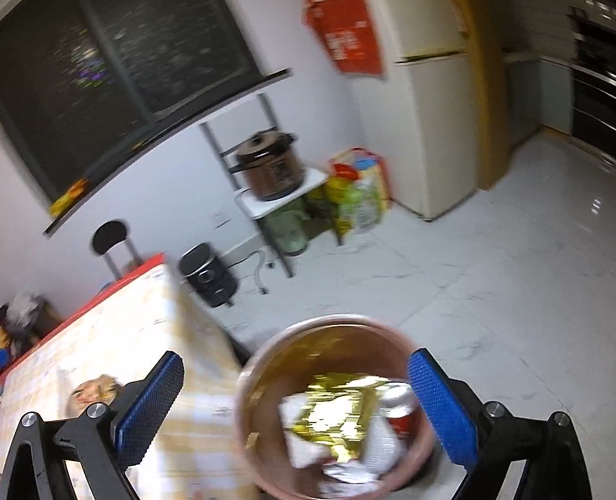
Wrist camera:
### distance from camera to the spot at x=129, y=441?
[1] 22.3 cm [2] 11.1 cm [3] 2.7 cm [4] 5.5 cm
[4]

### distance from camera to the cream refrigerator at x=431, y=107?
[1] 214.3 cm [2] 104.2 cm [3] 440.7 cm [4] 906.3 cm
[2]

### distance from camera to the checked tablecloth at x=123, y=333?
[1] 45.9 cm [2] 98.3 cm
[1]

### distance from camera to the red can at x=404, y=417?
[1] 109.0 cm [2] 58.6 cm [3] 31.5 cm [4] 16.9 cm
[3]

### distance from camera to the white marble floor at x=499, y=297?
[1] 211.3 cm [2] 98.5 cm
[2]

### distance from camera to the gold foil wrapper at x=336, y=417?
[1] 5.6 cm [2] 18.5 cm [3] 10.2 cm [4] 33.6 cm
[4]

